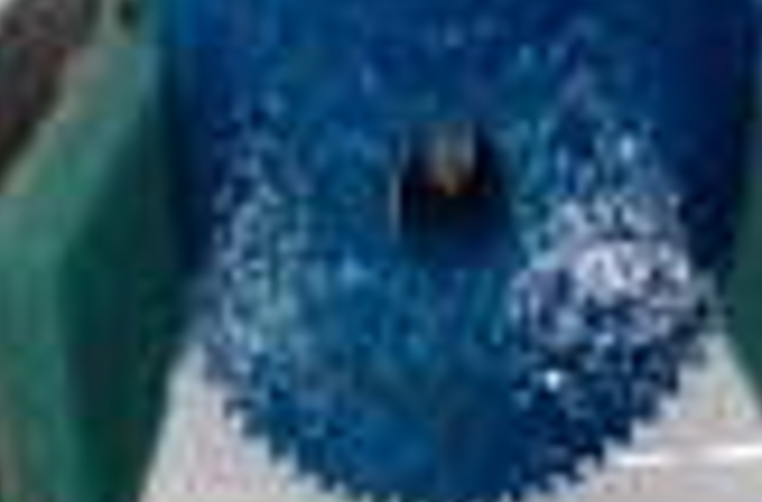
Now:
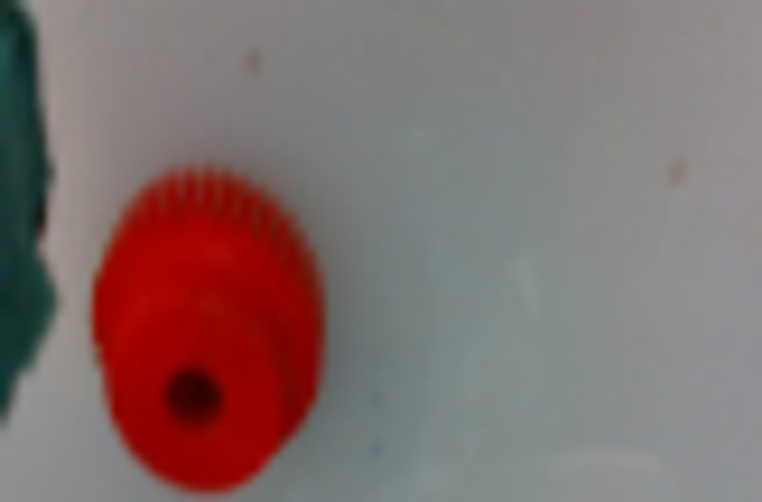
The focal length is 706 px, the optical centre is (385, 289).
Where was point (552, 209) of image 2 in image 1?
out of view
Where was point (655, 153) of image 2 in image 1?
out of view
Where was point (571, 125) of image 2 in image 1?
out of view
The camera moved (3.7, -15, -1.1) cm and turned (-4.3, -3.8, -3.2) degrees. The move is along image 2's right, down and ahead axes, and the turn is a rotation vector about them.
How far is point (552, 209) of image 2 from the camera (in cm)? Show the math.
Match in image 1: out of view, so can't triangulate
Depth by eye ≈ 21.5 cm
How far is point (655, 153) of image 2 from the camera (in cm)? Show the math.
Match in image 1: out of view, so can't triangulate
Depth by eye ≈ 21.0 cm
